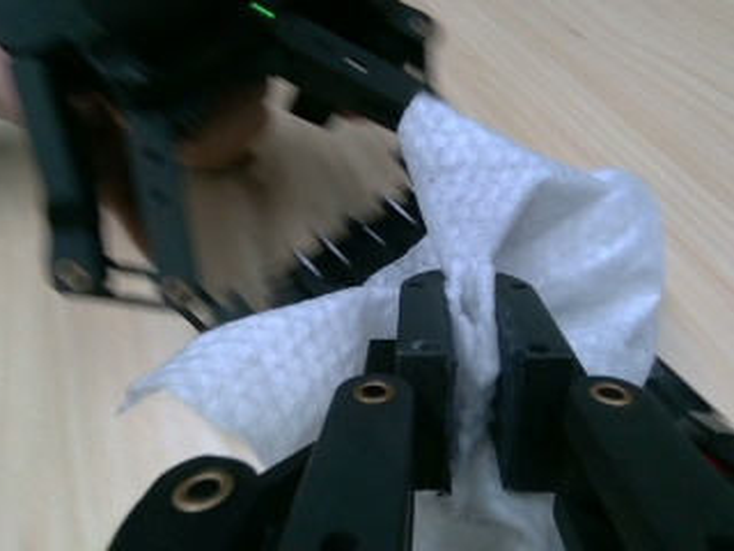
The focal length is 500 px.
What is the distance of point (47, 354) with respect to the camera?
0.581 ft

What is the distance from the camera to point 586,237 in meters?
0.112

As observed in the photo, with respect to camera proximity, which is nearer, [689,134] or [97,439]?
[97,439]

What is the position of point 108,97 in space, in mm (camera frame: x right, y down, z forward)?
(-67, -46, 136)

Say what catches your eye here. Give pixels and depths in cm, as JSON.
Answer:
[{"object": "white wipe", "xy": [535, 230], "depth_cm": 11.0}]

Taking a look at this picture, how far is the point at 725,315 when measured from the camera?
149 mm

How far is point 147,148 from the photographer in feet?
0.424

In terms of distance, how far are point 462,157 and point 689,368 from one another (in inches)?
3.87

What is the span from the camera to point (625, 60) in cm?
23.5

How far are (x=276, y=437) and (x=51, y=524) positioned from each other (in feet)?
0.296

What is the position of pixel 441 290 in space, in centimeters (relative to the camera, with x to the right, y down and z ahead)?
(1.4, 0.3, 9.1)

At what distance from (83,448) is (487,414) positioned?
0.130 m

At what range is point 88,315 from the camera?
185 millimetres

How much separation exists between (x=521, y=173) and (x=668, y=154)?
0.134 metres

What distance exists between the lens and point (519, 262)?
111 millimetres

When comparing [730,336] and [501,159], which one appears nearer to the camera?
[501,159]

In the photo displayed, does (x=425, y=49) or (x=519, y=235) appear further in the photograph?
(x=425, y=49)

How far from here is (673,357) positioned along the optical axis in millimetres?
143
